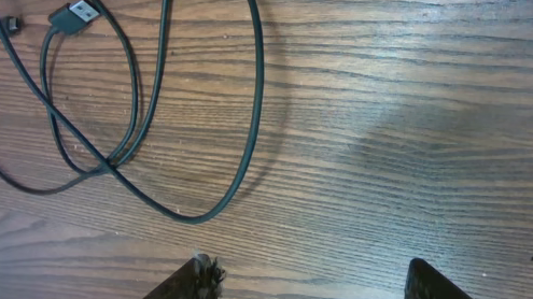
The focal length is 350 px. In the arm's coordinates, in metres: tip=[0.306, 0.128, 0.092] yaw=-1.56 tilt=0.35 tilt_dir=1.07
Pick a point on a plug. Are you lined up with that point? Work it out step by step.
Plug: pixel (74, 15)
Spot straight below the gripper: (375, 167)
Gap right in the picture ≈ -0.193 m
Gap up in the picture ≈ 0.083 m
Picture right, in the arm's axes = (cos(yaw), sin(yaw)) = (cos(-1.56), sin(-1.56)) = (0.011, -1.000)
Picture up, in the arm's axes = (-sin(yaw), cos(yaw)) = (1.000, 0.011)
Move = gap right × picture right + gap up × picture up = -0.193 × (0.011, -1.000) + 0.083 × (1.000, 0.011) = (0.081, 0.194) m
Target = tip + move = (0.306, 0.128) + (0.081, 0.194) = (0.387, 0.322) m
Distance to move = √(0.081² + 0.194²) = 0.210 m
Lined up (within 0.02 m)? 0.210 ≥ 0.02, so no
